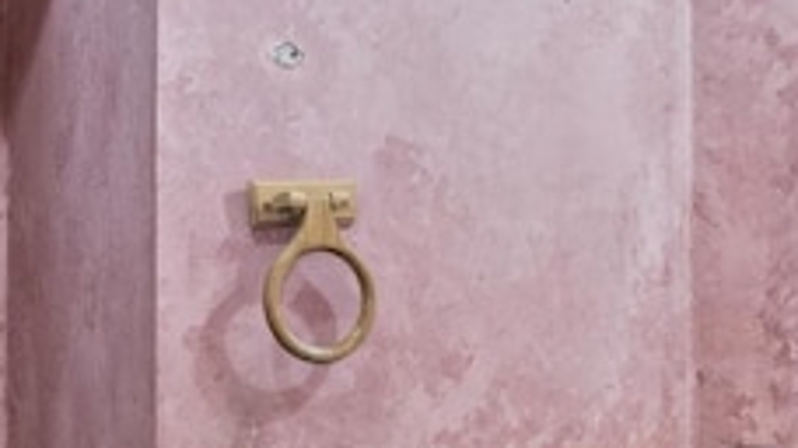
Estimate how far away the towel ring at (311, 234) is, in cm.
135.2
